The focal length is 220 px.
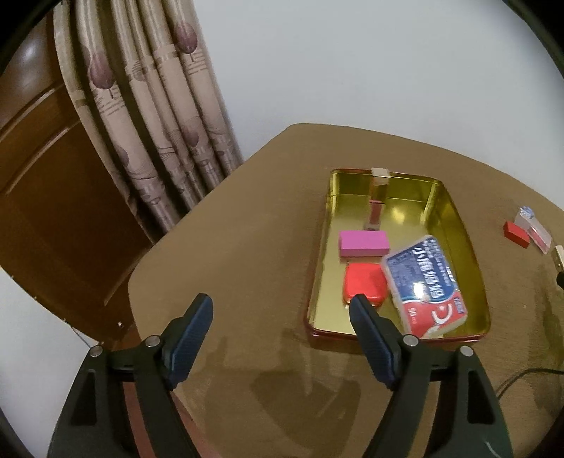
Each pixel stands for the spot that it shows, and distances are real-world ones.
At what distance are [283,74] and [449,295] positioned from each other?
2.027 ft

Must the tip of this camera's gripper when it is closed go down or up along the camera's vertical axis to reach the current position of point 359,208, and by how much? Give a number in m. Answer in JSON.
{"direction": "up", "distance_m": 0.083}

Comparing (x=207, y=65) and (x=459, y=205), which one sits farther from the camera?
(x=207, y=65)

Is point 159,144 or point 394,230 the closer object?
point 394,230

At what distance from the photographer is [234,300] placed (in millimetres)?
240

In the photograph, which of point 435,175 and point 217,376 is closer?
point 217,376

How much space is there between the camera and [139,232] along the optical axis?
629mm

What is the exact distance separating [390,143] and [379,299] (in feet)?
1.341

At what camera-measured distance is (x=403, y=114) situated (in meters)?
0.410

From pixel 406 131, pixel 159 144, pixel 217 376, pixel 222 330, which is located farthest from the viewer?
pixel 159 144

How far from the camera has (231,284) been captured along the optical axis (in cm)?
25.5

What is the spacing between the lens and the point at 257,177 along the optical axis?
0.407 meters

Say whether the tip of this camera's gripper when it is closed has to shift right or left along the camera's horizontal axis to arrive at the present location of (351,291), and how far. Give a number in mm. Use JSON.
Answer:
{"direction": "right", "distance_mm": 64}

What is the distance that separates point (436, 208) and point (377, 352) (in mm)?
286

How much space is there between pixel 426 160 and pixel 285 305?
414 millimetres

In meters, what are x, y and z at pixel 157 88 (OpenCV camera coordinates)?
(-0.370, -0.448, 0.438)

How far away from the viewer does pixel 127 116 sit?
417 millimetres

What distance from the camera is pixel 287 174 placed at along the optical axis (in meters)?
0.394

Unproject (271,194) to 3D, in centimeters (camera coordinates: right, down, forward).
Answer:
(-2.1, -7.9, 36.0)

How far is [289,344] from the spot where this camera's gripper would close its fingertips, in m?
0.094

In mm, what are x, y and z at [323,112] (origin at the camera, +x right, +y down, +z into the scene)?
(109, -354, 519)

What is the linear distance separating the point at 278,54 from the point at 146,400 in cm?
66.9

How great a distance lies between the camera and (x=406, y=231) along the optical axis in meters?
0.260

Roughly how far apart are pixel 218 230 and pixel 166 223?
0.478 meters

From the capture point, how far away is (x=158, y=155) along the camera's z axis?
566 millimetres

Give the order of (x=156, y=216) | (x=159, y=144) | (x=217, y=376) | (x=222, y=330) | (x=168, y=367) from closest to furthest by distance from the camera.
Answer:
(x=168, y=367)
(x=217, y=376)
(x=222, y=330)
(x=159, y=144)
(x=156, y=216)

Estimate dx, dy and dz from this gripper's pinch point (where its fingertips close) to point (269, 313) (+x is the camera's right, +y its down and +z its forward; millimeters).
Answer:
(-15, 41, 93)
